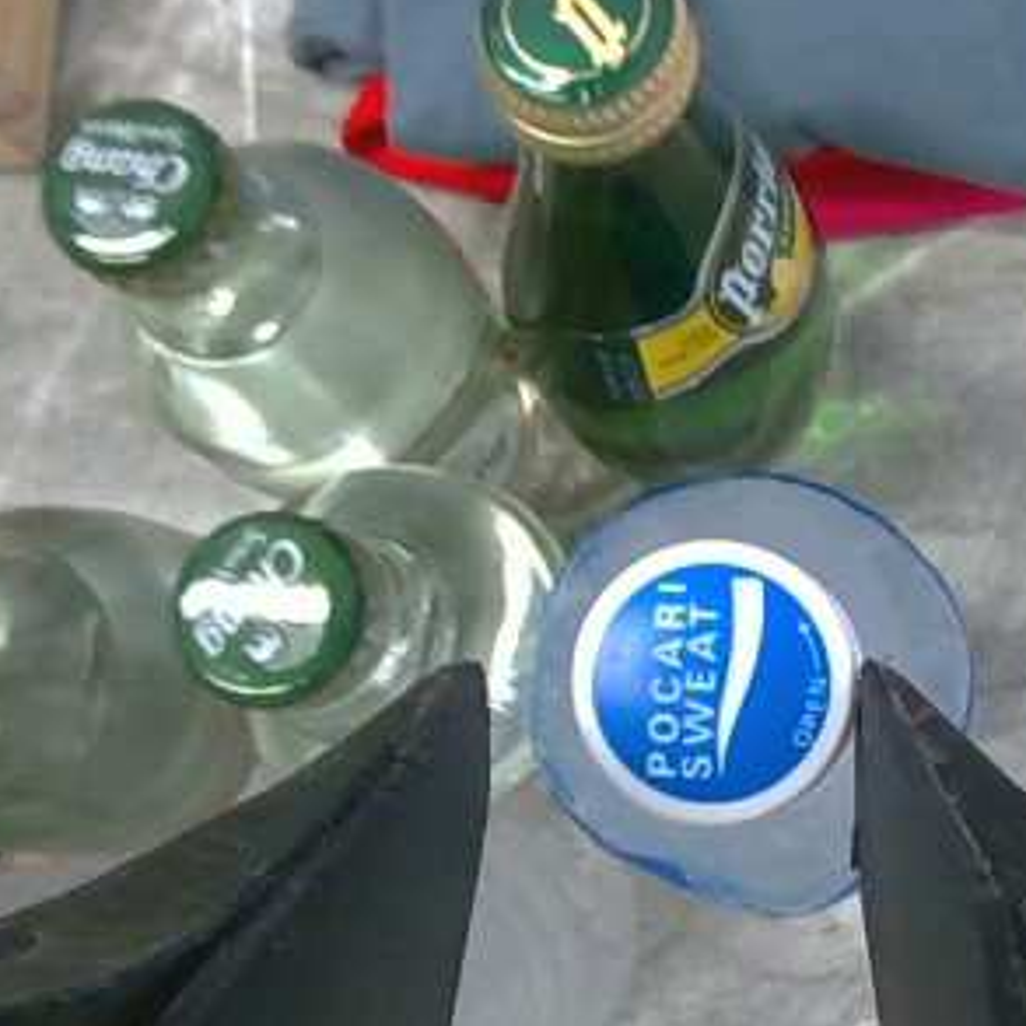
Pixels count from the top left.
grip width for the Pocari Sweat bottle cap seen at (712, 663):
29 millimeters.
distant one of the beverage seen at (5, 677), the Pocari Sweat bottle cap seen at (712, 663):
The beverage.
